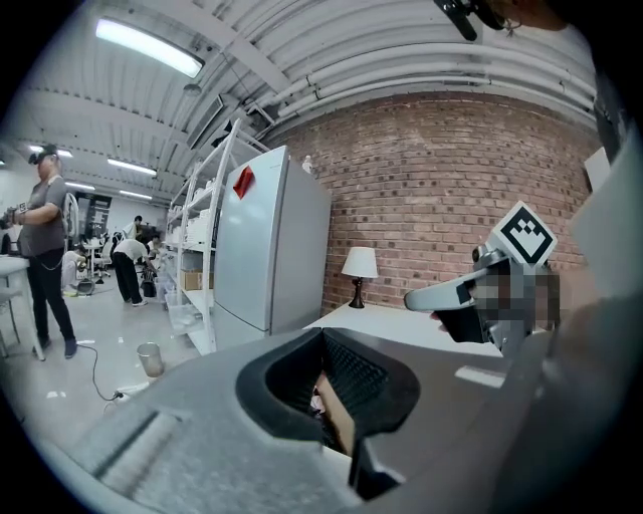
Query: From where this photo was taken, how far away is the spot at pixel (x=243, y=150)? Round it. Tell me briefly.
Result: The spot at pixel (x=243, y=150) sits 1.01 m from the camera.
Query: Compute the depth of the spot at pixel (x=366, y=305) in camera coordinates. Round it. Answer in a sentence.
Result: The camera depth at the spot at pixel (x=366, y=305) is 0.93 m.
Query: Determine whether the spot at pixel (x=265, y=282) is positioned farther from the camera than the spot at pixel (x=415, y=258). Return a boolean.
Result: false
Query: Tell me how much more distant the spot at pixel (x=378, y=264) is than the spot at pixel (x=265, y=232). Round it. Answer in a sentence.
Result: The distance from the camera to the spot at pixel (x=378, y=264) minus the distance to the spot at pixel (x=265, y=232) comes out to 0.35 m.
Query: How far does the spot at pixel (x=445, y=272) lie from the point of view of this shot? Round it. Answer in a sentence.
Result: In this image, the depth of the spot at pixel (x=445, y=272) is roughly 0.75 m.
Query: How far apart, point to point, are the spot at pixel (x=243, y=150) and the spot at pixel (x=366, y=305)? Round it. Answer in a sentence.
Result: Measured point to point, the spot at pixel (x=243, y=150) and the spot at pixel (x=366, y=305) are 1.51 m apart.
Query: Please estimate how far the spot at pixel (x=265, y=282) lies from the spot at pixel (x=265, y=232). Round it. Reply in plain English.
Result: Straight-line distance, the spot at pixel (x=265, y=282) to the spot at pixel (x=265, y=232): 0.21 m.
Query: Give me the direct distance from the spot at pixel (x=415, y=258) to the spot at pixel (x=445, y=272). Round it. Answer in a sentence.
Result: The straight-line distance between the spot at pixel (x=415, y=258) and the spot at pixel (x=445, y=272) is 0.20 m.
